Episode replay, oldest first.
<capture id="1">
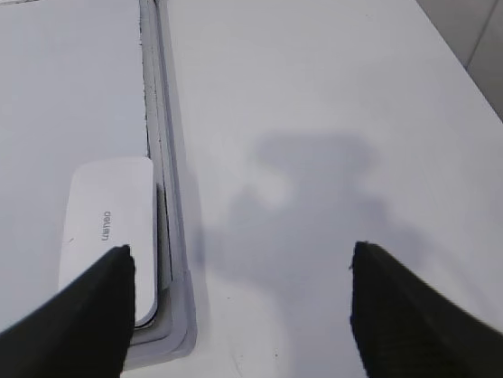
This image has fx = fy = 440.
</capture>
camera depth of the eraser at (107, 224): 305 mm.
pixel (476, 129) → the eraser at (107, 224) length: 321 mm.
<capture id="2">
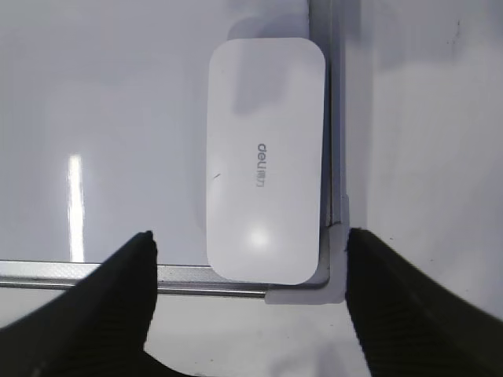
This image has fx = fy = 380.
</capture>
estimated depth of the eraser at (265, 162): 202 mm.
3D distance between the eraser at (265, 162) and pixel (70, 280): 160 mm.
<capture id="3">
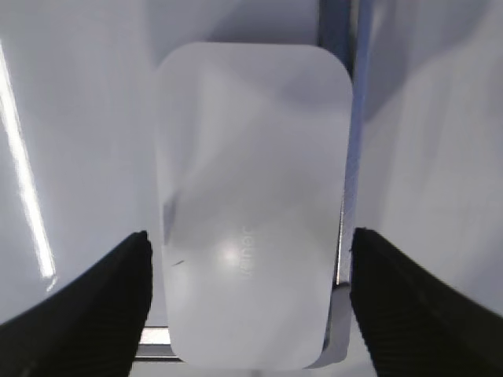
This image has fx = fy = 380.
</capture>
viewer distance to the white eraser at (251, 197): 128 mm.
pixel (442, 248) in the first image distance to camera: 333 mm.
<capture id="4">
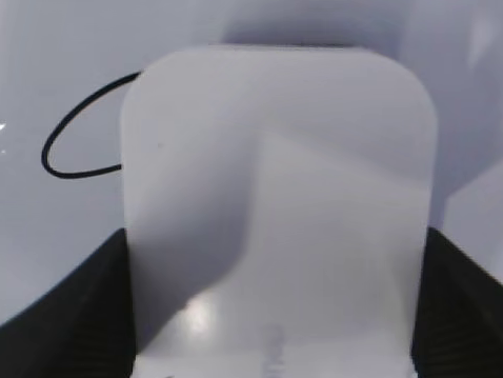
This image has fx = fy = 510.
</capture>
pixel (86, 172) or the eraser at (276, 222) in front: The eraser at (276, 222).
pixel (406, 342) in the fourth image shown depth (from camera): 111 mm.
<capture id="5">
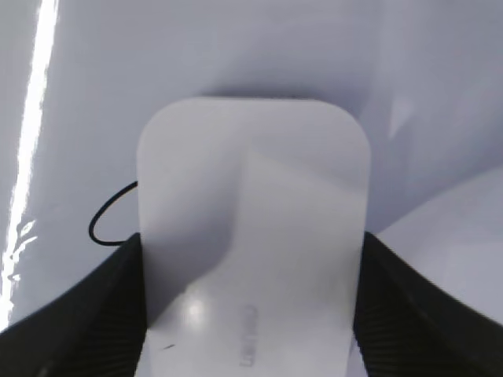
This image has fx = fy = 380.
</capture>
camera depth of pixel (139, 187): 102 mm.
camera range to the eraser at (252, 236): 104 mm.
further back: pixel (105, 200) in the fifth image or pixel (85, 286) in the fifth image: Pixel (105, 200) in the fifth image.
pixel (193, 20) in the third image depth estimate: 138 mm.
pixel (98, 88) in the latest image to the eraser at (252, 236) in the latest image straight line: 73 mm.
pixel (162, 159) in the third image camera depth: 126 mm.
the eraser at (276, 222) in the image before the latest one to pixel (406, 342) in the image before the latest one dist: 39 mm.
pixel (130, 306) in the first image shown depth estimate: 117 mm.
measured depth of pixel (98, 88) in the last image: 129 mm.
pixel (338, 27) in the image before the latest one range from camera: 129 mm.
